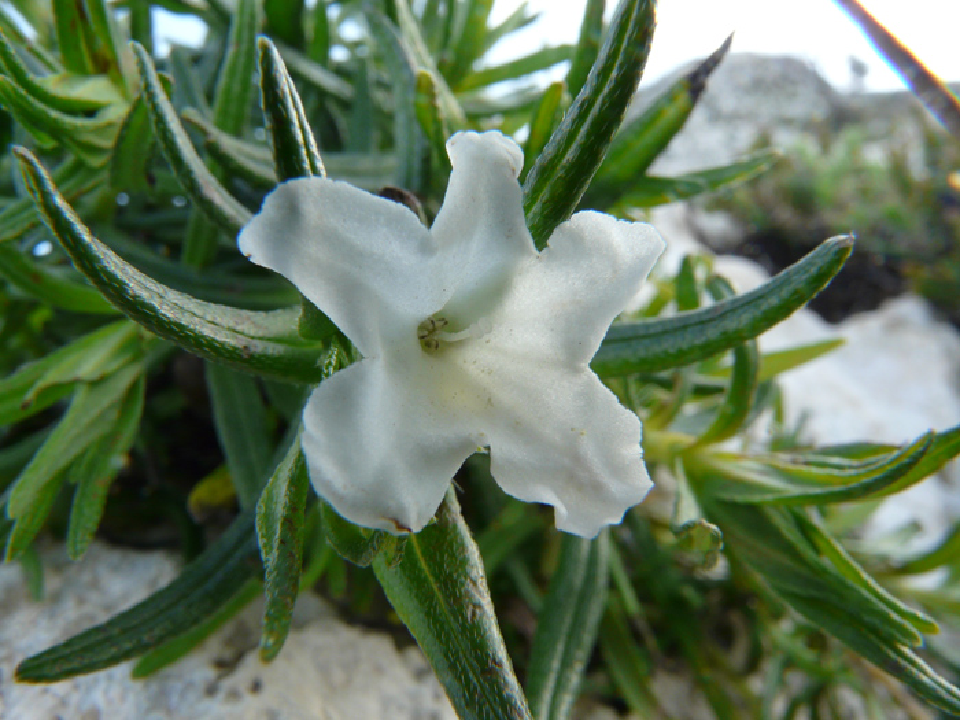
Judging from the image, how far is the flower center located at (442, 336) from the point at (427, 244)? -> 0.6 centimeters
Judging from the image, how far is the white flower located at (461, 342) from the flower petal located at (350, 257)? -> 0.9 centimeters
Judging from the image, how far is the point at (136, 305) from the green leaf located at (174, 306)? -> 0.3 centimeters
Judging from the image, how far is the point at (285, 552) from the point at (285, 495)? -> 0.3 centimeters
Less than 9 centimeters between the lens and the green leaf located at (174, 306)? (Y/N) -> Y
